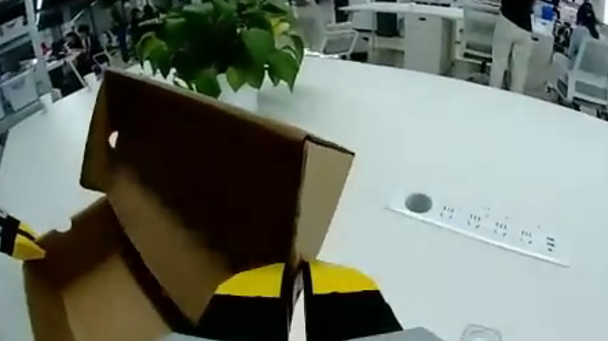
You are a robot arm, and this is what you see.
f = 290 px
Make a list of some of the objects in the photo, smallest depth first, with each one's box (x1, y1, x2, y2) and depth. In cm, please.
- white power strip: [389, 192, 569, 267], 30.2 cm
- white office chair: [455, 7, 498, 82], 232.4 cm
- white desk: [343, 1, 464, 76], 257.4 cm
- white office chair: [319, 23, 359, 59], 269.9 cm

